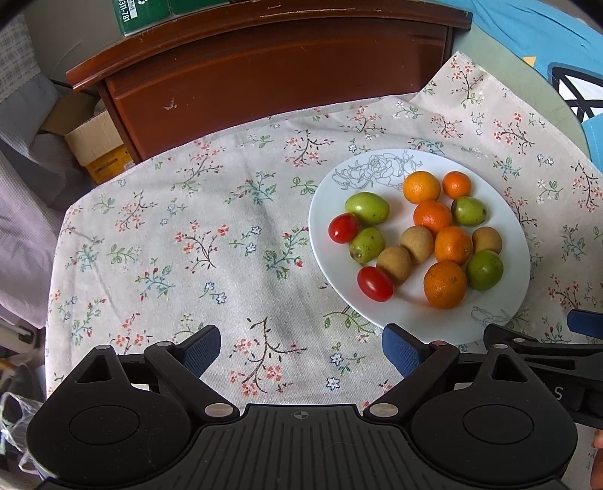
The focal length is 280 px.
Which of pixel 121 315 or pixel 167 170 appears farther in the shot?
pixel 167 170

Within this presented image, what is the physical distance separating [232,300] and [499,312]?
20.6 centimetres

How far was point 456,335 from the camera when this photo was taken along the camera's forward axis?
168mm

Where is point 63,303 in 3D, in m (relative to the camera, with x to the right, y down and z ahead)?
(-0.248, 0.045, 0.211)

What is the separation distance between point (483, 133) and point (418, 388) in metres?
0.37

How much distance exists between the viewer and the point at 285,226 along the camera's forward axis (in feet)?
0.80

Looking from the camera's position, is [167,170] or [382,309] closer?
[382,309]

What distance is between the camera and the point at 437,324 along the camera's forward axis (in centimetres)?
17.6

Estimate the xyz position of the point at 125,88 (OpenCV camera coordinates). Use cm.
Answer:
(-18.8, -18.4, 21.3)

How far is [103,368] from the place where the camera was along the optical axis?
2.87 inches

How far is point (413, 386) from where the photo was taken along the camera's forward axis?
0.227 ft

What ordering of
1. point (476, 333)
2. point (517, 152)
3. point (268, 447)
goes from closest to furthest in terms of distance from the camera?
point (268, 447) → point (476, 333) → point (517, 152)

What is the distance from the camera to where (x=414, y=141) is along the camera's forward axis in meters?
0.28

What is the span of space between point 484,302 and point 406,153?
170 mm

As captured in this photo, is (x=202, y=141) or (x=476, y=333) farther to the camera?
(x=202, y=141)

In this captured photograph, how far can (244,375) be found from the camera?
0.18 metres

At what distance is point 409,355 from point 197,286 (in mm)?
170

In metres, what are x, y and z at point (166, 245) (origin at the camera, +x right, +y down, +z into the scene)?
(-0.127, -0.015, 0.242)

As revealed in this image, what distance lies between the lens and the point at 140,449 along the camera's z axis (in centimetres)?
4.0

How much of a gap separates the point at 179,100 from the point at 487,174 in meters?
0.36

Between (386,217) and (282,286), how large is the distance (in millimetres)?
101

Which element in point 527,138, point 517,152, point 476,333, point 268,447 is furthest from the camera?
point 517,152

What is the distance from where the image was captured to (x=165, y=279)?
223 mm
